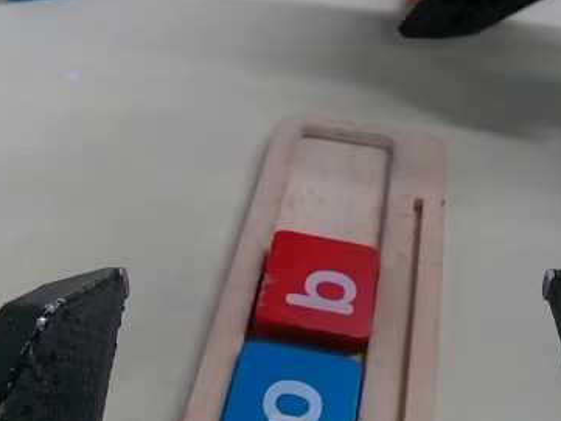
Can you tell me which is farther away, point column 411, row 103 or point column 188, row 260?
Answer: Point column 411, row 103
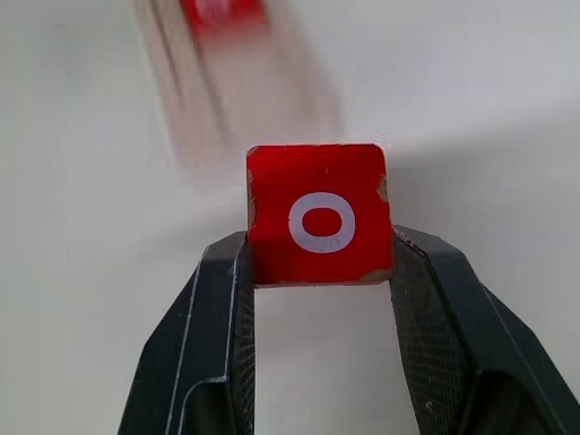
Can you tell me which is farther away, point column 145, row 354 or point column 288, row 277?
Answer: Point column 288, row 277
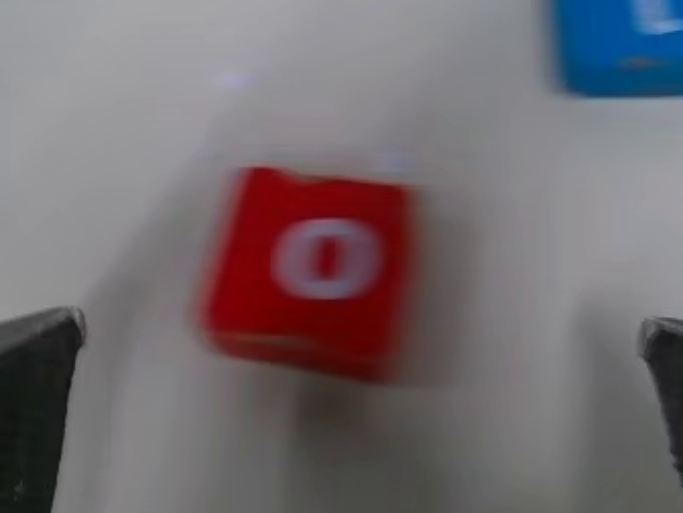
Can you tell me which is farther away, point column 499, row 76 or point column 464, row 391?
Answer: Point column 499, row 76
